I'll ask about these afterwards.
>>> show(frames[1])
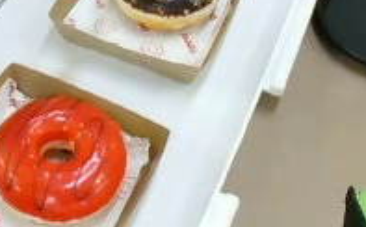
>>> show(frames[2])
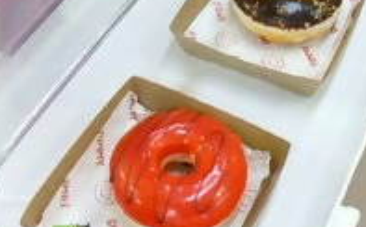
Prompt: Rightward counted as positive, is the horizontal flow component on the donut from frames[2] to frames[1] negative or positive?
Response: Negative.

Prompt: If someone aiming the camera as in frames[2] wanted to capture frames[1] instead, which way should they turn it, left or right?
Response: Right.

